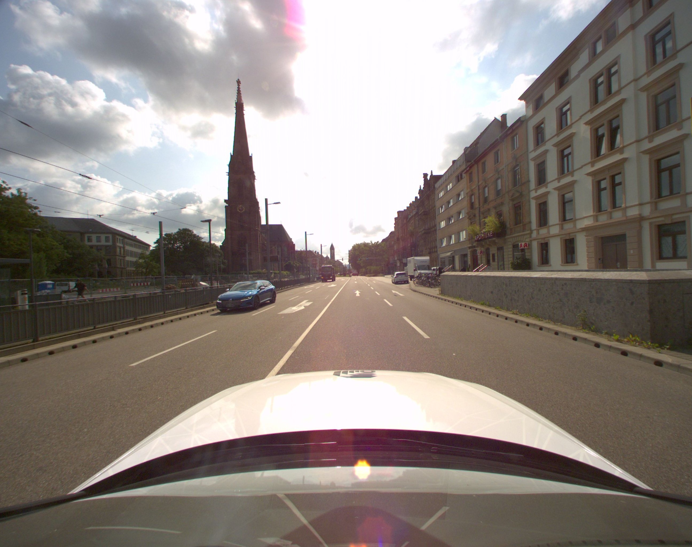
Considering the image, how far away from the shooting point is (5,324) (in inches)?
140

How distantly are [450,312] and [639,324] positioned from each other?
4936mm

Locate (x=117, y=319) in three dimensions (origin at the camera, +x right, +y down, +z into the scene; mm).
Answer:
(-7814, 1583, 8666)

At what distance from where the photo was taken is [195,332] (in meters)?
8.06

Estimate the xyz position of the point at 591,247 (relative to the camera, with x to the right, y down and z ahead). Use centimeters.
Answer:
(1683, -168, 1809)

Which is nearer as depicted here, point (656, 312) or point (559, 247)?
point (656, 312)

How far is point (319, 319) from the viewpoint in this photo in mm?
8944

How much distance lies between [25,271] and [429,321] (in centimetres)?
867

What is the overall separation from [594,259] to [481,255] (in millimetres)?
15367

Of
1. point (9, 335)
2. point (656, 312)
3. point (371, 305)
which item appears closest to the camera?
point (9, 335)

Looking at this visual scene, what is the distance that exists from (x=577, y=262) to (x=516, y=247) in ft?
19.8

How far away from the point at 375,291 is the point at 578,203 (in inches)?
631

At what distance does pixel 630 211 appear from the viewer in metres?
15.3

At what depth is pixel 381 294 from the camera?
18.7 meters

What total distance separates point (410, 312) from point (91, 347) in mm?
9823

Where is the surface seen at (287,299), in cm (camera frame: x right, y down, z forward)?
(-438, 188, 1779)

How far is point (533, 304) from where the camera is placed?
25.5 feet

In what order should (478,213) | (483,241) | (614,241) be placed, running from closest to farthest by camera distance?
(614,241), (483,241), (478,213)

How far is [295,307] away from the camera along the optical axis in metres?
12.7

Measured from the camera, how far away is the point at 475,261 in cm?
3547

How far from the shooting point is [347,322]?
8387 mm

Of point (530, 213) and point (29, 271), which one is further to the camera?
point (530, 213)

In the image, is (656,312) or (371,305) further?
(371,305)
